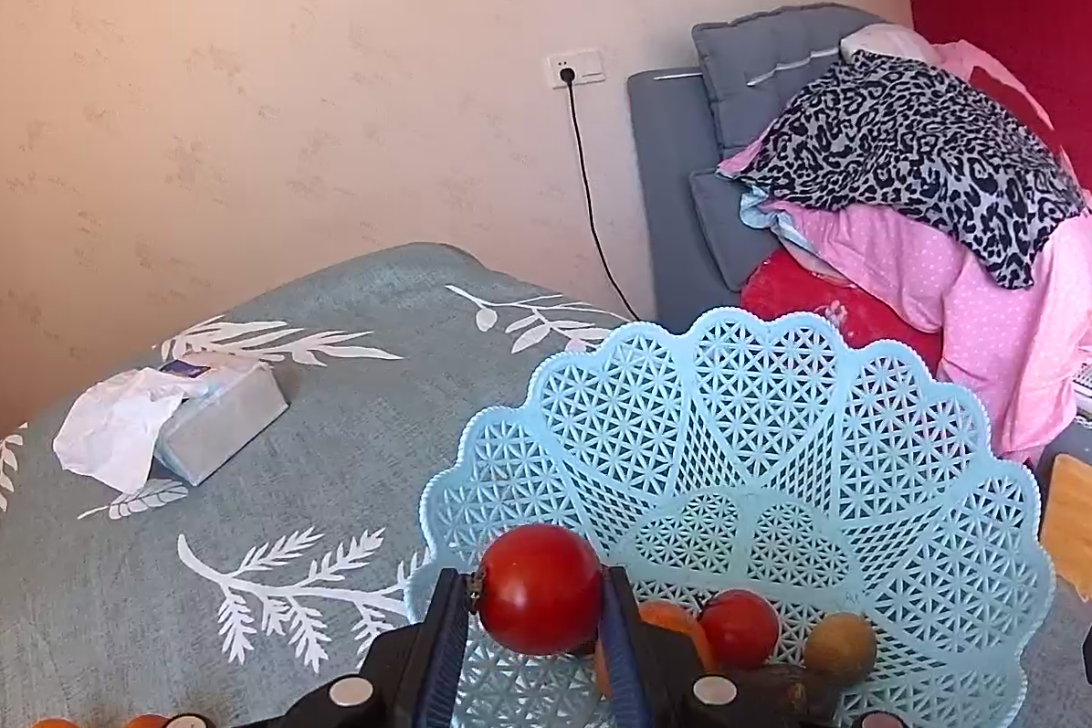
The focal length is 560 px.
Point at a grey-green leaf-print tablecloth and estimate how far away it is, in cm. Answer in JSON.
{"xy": [128, 570], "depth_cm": 26.1}
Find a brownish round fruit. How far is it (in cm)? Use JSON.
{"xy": [838, 645], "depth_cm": 14.8}
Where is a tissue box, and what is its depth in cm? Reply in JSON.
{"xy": [209, 421], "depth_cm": 31.6}
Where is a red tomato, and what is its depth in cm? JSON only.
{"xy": [540, 591], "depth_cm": 10.8}
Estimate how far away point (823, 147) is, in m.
1.122
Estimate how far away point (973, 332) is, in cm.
82.3
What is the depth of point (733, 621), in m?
0.166
